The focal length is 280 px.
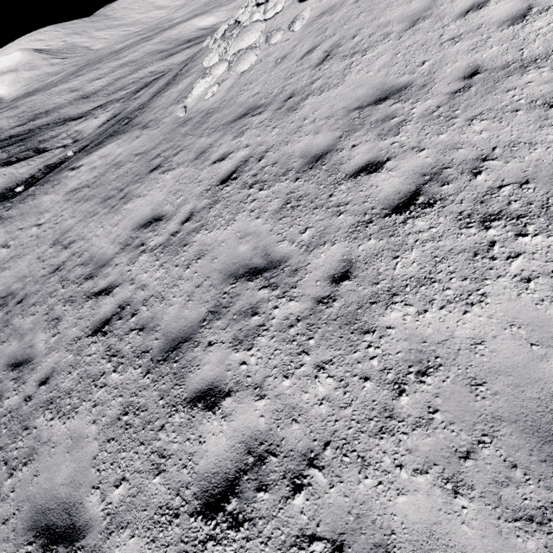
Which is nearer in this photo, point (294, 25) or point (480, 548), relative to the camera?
point (480, 548)

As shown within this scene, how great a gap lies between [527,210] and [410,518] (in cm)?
325

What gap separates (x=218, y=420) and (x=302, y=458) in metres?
1.13

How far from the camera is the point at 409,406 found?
2570 millimetres

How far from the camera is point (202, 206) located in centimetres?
628

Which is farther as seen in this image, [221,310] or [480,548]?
[221,310]

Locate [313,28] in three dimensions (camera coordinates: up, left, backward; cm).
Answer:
(769, -114, -859)

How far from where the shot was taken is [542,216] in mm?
2941

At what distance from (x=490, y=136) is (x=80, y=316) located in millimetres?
8040

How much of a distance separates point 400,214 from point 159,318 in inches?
166

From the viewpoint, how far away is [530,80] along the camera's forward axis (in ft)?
13.0

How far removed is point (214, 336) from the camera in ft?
13.4

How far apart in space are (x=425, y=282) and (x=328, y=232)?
5.12 ft

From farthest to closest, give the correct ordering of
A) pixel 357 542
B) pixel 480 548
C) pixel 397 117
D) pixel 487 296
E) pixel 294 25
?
pixel 294 25
pixel 397 117
pixel 487 296
pixel 357 542
pixel 480 548

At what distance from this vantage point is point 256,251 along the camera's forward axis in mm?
4672

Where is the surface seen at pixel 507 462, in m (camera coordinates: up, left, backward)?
(-1.42, -1.76, -2.11)

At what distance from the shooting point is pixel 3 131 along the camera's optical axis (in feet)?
258

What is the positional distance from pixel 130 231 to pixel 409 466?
758cm

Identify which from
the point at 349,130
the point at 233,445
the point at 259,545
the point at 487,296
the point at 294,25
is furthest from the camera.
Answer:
the point at 294,25

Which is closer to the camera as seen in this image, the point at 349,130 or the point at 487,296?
the point at 487,296

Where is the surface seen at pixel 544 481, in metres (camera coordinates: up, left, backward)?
(-1.47, -1.92, -1.98)

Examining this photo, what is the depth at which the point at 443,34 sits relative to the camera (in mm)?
5395

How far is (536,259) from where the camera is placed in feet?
9.04
